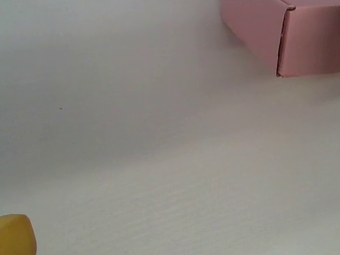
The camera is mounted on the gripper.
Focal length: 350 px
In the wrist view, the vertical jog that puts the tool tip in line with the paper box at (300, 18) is 3.4 centimeters up.
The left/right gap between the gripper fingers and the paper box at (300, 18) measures 4.3 centimeters right.
